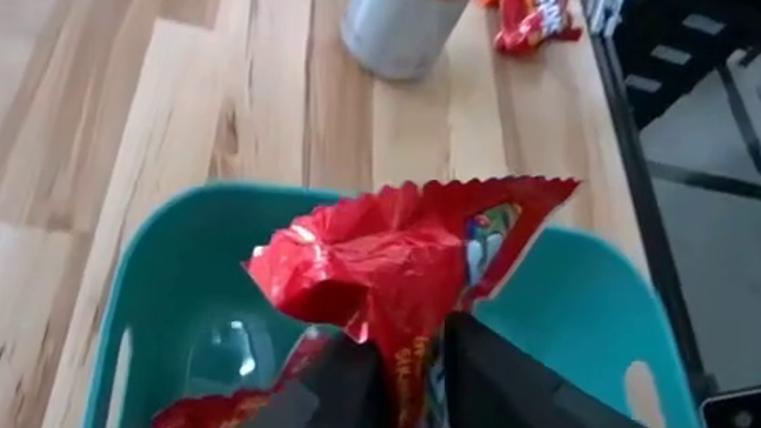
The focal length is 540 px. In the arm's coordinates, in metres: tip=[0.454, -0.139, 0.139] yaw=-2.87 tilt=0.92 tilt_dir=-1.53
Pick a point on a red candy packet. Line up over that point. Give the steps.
Red candy packet: at (398, 257)
Where the gripper would land: (417, 338)
Offset right in the image ≈ -0.011 m
Offset up in the image ≈ 0.006 m
Image right, in the arm's axes = (cos(yaw), sin(yaw)) = (cos(-2.87), sin(-2.87)) = (-0.963, -0.268)
Image up, in the arm's axes = (-sin(yaw), cos(yaw)) = (0.268, -0.963)
Move = offset right × image right + offset up × image up = -0.011 × (-0.963, -0.268) + 0.006 × (0.268, -0.963) = (0.012, -0.003) m
New position = tip + move = (0.454, -0.139) + (0.012, -0.003) = (0.466, -0.142) m
Length of the move = √(0.012² + (-0.003)²) = 0.012 m
Lined up before the move (within 0.02 m)? 0.012 < 0.02, so yes
